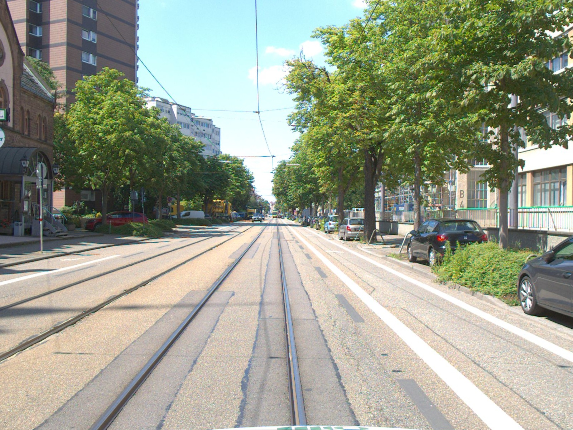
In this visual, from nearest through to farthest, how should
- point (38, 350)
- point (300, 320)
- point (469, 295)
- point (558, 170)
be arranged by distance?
point (38, 350) → point (300, 320) → point (469, 295) → point (558, 170)

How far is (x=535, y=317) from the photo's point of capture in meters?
9.38

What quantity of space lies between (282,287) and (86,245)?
17.8 metres

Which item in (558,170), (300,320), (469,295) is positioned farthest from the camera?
(558,170)

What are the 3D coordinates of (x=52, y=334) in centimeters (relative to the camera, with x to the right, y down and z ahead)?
(-295, 143, 731)

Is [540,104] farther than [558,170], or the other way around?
[558,170]

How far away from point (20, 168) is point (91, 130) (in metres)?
9.77

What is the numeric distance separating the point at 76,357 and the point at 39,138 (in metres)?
33.8

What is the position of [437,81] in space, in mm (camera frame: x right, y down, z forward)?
(3693, -3113, 14106)

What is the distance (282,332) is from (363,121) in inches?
888

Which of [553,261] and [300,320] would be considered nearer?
[300,320]

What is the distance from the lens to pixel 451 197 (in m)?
49.7

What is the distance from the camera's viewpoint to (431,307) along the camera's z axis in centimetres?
1005

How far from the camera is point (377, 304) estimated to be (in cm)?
1003

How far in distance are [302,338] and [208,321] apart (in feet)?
5.42

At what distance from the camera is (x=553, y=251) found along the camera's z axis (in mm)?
8882

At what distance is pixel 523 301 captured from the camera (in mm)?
10240

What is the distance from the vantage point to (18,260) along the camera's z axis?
61.4 feet

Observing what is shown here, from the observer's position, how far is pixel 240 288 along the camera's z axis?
11.7m

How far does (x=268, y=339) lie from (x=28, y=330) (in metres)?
3.12

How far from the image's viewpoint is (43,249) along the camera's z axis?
22.0 meters

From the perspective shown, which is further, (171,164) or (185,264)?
(171,164)

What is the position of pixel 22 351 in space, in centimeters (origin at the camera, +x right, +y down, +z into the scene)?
(-289, 142, 636)
